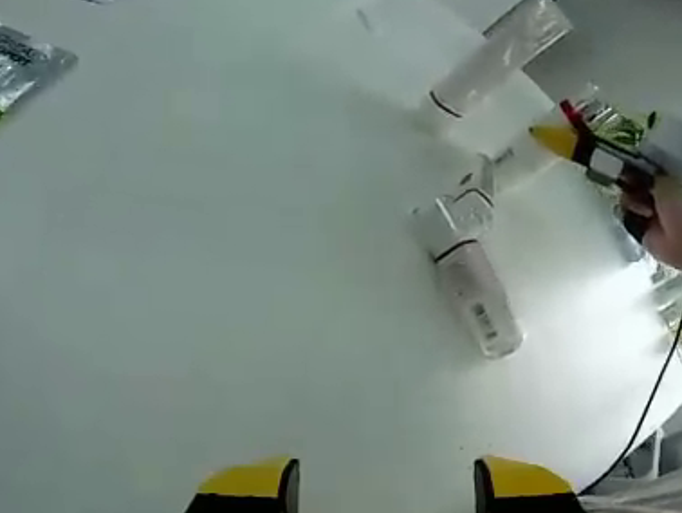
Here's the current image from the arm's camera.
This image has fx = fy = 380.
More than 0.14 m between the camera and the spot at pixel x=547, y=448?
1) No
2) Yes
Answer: 2
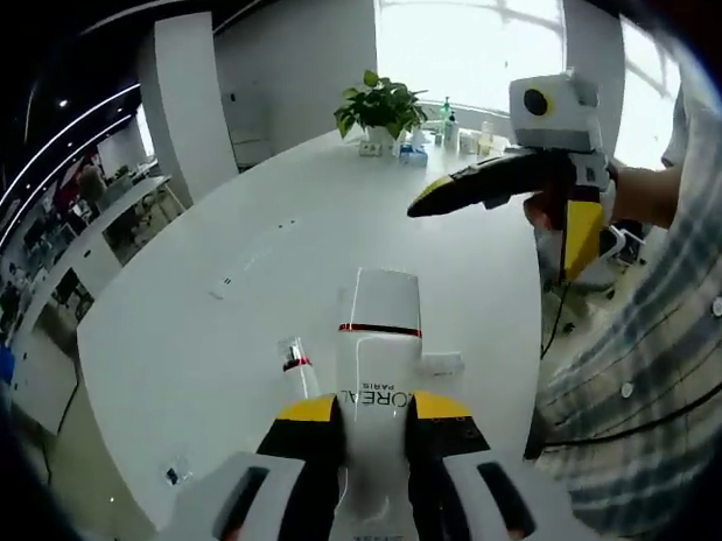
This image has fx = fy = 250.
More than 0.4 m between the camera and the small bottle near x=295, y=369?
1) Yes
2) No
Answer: 2
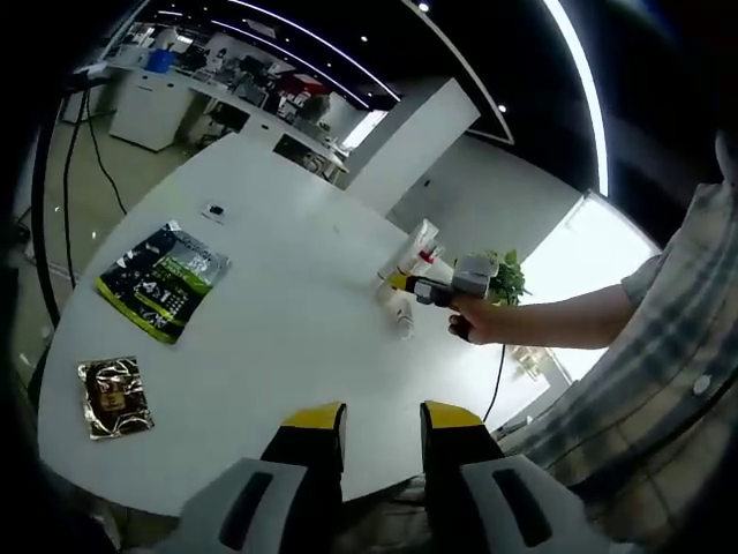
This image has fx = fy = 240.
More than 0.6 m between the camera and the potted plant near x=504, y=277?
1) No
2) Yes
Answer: 2
